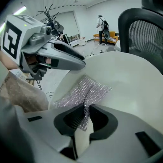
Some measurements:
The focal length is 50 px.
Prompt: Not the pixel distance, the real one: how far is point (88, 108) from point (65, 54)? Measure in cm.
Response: 12.6 cm

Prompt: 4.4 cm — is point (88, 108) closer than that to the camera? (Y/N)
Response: N

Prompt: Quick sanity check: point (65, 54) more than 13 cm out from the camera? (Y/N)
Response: N

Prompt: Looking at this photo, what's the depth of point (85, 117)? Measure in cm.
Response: 10.2 cm

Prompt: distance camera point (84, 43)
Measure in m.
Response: 2.703 m

